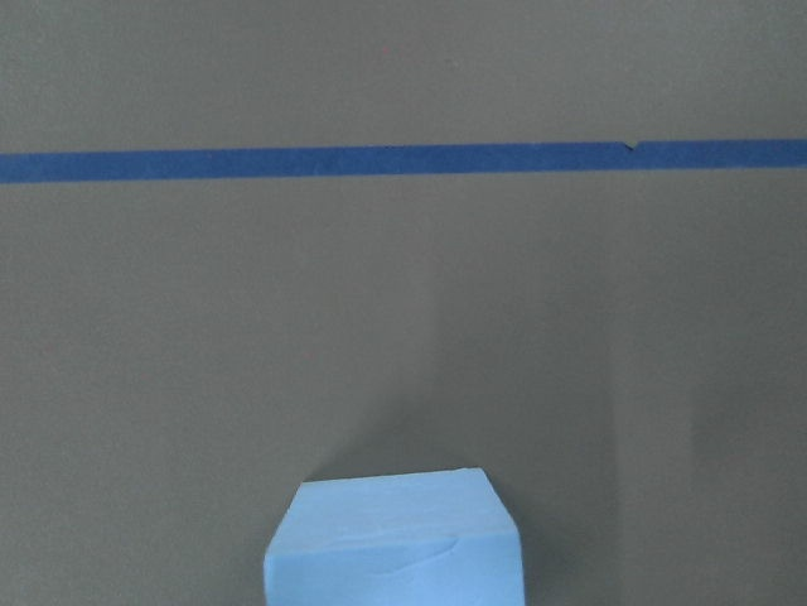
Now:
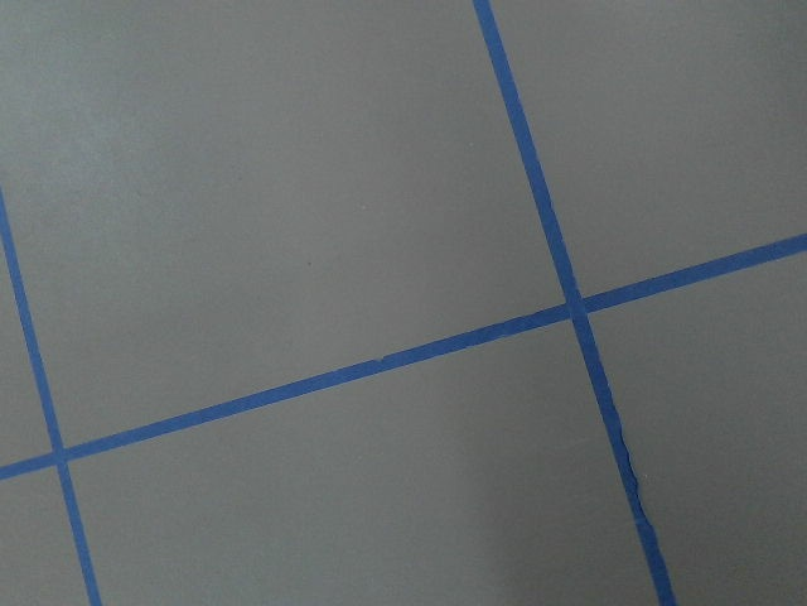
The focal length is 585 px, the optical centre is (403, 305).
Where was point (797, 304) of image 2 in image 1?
out of view
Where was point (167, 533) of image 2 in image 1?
[65, 393]
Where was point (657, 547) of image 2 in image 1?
out of view
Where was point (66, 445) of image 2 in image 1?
out of view
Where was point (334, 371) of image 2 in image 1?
[529, 146]
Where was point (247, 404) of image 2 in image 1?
[326, 165]
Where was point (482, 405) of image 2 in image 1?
[795, 280]
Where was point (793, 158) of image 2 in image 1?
out of view
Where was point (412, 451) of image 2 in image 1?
[644, 335]
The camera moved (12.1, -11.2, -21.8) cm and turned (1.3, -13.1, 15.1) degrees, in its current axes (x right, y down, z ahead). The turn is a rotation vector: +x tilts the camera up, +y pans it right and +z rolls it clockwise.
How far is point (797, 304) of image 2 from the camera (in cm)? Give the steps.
In image 1: out of view, so can't triangulate
Depth by eye ≈ 34.9 cm
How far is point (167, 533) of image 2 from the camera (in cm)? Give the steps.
In image 1: (65, 393)
Lens distortion: small
Corrected for the turn = (65, 393) rotated by (-1.3, 13.1, -15.1) degrees = (255, 459)
Shift in x = 255 - 167 = 88 px
Pixels from centre = 255 - 403 = -148 px
Depth = (focal length · move right - pixels from centre · move ahead) / shift = (585 · 12.1 - (-148) · (-21.8)) / 88 = (7078.5 - 3226.4) / 88 = 3852.1 / 88 = 43.8 cm
